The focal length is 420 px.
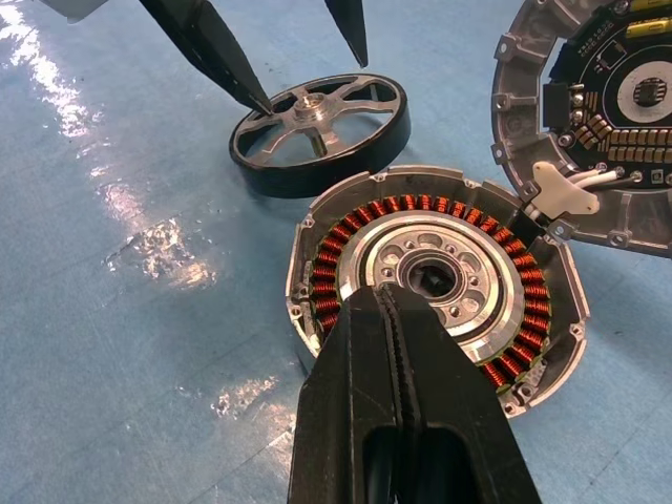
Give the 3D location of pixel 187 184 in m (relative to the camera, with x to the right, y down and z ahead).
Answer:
(-0.070, -0.033, 0.204)

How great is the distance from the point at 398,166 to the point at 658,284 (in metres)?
0.119

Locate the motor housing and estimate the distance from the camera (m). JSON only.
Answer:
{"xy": [437, 277], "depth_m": 0.145}

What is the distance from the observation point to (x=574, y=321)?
0.126 m

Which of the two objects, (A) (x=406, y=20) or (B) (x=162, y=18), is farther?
(A) (x=406, y=20)

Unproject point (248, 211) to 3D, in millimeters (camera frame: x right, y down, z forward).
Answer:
(-38, -18, 194)

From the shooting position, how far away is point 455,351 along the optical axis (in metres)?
0.071

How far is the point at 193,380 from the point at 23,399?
0.190ft

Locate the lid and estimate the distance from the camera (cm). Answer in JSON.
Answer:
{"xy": [600, 117], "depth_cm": 12.9}

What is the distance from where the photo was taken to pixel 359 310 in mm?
81

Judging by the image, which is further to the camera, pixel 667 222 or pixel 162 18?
pixel 162 18

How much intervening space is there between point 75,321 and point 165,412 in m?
0.054

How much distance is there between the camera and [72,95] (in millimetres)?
249

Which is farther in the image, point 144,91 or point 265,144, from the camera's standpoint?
point 144,91

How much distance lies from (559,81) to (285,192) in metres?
0.107

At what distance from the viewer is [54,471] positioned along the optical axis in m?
0.129

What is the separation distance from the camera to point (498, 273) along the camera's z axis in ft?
0.461

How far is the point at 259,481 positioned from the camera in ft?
0.422

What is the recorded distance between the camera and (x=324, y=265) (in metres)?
0.143
